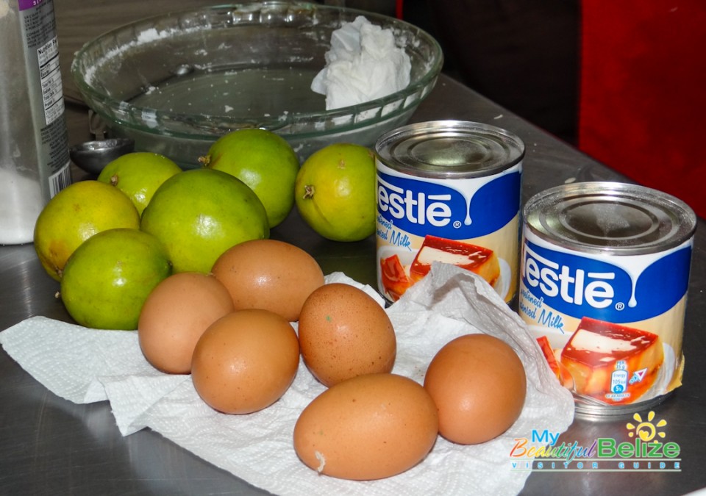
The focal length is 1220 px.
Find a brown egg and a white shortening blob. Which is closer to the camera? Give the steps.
Brown egg: at (366, 428), depth ~ 47.9 cm
White shortening blob: at (362, 65), depth ~ 73.5 cm
Depths: 47.9 < 73.5
Answer: brown egg
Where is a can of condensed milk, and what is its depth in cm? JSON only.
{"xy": [609, 289], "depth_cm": 50.1}
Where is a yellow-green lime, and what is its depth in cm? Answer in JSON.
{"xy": [204, 217], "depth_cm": 60.0}
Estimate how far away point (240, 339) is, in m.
0.51
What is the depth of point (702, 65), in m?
0.93
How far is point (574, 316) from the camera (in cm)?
51.1
